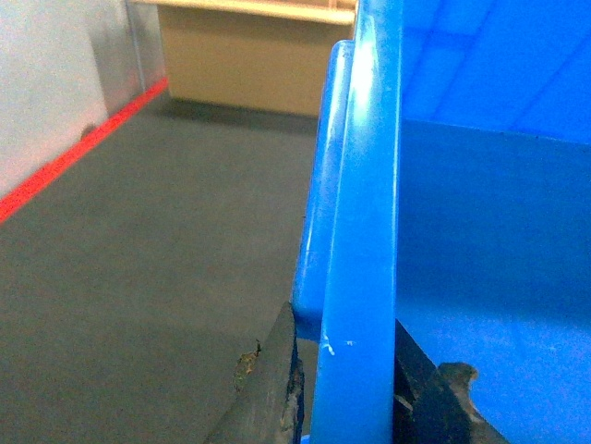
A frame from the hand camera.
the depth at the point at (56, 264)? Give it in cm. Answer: 52.6 cm
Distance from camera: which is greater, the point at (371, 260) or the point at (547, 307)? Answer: the point at (547, 307)
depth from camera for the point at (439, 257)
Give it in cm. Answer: 26.2 cm
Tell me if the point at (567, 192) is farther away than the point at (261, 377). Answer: yes
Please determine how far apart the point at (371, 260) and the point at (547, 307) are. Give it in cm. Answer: 22.9 cm
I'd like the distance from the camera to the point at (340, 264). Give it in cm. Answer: 7.9 cm
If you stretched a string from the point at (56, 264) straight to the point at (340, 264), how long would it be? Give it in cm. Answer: 57.6 cm
